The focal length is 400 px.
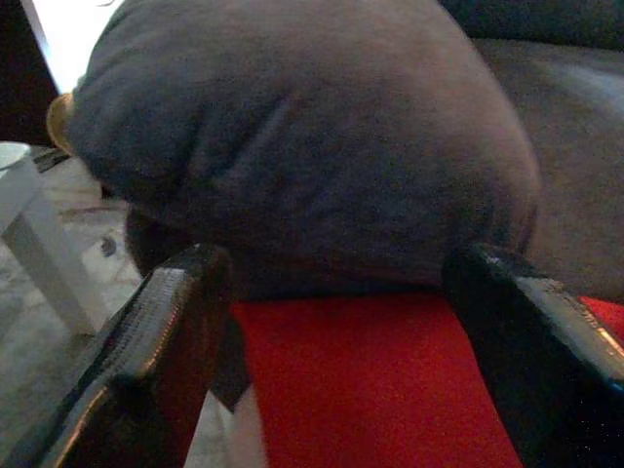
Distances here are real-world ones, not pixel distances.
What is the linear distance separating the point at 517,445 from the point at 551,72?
0.54 meters

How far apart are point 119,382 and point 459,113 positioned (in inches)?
6.49

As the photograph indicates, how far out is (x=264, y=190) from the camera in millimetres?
162

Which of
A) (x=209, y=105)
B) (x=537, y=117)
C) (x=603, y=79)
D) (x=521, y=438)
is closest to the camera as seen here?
(x=521, y=438)

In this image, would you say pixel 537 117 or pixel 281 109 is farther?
pixel 537 117

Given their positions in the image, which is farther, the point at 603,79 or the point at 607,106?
the point at 603,79

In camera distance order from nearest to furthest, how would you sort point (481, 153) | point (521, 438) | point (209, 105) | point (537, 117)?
point (521, 438)
point (209, 105)
point (481, 153)
point (537, 117)

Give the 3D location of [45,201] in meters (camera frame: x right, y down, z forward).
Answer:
(-0.340, -0.035, 0.498)

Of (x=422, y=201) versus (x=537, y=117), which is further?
(x=537, y=117)

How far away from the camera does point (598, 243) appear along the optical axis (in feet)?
0.96

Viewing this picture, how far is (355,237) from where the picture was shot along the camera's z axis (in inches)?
6.92

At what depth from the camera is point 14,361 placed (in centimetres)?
61.9

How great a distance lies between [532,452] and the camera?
69mm

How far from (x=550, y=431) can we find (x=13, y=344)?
79.6 centimetres

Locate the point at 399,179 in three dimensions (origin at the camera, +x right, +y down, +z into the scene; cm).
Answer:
(3.5, -2.1, 16.3)

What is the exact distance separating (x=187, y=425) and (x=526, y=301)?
0.06 meters

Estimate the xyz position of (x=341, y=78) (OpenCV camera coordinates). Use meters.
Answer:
(0.011, -0.059, 0.156)

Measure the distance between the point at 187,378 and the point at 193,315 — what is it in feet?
0.04

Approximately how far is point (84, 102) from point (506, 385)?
174 millimetres

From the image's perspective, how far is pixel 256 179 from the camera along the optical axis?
0.16 m

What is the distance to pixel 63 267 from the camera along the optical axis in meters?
0.54

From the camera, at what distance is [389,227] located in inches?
6.82

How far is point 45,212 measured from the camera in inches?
19.64
